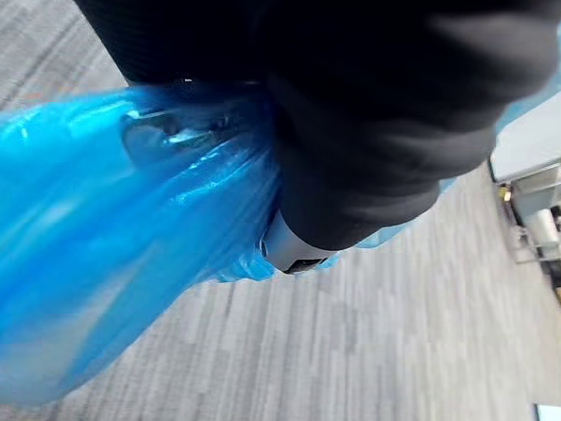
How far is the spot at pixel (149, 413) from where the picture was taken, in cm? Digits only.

54.7

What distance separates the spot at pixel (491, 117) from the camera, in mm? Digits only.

95

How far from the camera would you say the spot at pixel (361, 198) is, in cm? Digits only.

10.2

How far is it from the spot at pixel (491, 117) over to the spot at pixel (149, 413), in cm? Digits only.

69.7

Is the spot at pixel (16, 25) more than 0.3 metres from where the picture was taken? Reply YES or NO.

YES

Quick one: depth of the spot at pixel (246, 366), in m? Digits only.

0.708

